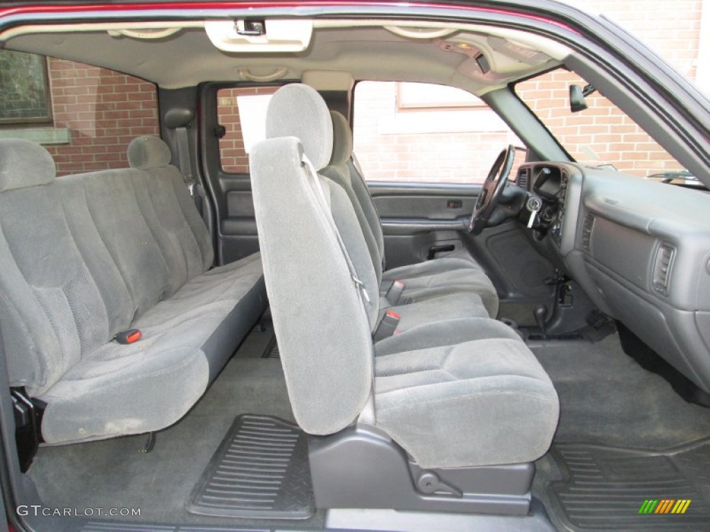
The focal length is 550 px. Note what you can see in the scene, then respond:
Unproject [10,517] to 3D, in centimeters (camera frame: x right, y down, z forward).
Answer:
(-83, 61, 134)

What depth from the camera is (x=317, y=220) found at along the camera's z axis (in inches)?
46.3

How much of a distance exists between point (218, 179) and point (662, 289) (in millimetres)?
2477

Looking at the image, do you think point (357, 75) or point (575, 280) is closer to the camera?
point (575, 280)

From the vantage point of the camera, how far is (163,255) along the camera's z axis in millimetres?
2441

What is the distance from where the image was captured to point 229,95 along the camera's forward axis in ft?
10.3

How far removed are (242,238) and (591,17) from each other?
7.71 ft

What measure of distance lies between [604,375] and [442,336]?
0.94 meters

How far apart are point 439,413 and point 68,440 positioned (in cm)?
104

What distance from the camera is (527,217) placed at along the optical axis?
7.85 feet

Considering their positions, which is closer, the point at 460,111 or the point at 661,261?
the point at 661,261

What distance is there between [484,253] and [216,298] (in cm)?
144

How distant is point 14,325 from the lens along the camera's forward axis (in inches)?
58.6

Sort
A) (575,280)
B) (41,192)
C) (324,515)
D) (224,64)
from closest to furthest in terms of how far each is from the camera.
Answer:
1. (324,515)
2. (41,192)
3. (575,280)
4. (224,64)

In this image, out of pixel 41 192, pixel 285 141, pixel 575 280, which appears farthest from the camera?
pixel 575 280

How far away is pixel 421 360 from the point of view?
4.84ft

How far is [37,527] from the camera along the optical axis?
1.38 metres

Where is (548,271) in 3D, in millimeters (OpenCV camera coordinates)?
(977, 26, 2783)

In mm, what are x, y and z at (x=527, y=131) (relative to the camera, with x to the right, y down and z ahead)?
(818, -634, 2611)

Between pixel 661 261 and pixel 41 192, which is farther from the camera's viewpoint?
pixel 41 192

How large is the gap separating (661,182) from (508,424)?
4.06 feet

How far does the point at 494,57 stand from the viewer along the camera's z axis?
2080 mm

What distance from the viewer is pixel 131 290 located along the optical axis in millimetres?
2100
